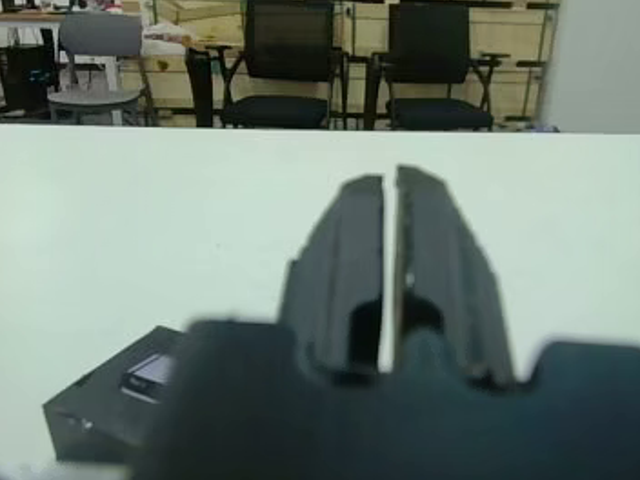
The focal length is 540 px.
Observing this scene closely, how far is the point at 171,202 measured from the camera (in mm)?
453

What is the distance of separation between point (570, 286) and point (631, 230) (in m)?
0.121

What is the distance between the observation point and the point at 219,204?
447 millimetres

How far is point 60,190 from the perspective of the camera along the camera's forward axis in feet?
1.573

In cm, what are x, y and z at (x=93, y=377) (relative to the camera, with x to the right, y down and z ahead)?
(-7.8, 4.8, 19.8)

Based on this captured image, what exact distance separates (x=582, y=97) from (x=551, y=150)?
7.356 ft

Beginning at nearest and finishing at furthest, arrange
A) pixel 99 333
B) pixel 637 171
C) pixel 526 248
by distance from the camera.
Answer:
1. pixel 99 333
2. pixel 526 248
3. pixel 637 171

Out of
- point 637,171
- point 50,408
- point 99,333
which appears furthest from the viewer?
point 637,171

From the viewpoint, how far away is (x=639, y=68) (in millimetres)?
2374

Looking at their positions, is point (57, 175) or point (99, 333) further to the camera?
point (57, 175)

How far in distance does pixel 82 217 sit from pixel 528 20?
2.742 metres

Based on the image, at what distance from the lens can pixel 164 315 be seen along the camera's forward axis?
11.68 inches

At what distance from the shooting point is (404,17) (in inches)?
98.80

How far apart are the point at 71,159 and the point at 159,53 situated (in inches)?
93.00

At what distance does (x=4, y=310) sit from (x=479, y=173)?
403mm

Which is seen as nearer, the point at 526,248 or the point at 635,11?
the point at 526,248

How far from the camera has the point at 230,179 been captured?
50.6cm

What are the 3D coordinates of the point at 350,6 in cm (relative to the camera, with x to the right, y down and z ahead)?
(15.4, -120.0, 273.6)

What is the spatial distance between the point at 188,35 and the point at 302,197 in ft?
8.898

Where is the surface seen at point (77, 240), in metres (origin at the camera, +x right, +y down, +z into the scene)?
(-0.163, 0.000, 0.387)

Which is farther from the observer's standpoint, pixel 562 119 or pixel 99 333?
pixel 562 119

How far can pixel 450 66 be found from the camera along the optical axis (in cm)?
257.5

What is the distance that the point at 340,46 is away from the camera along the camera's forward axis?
9.178 ft
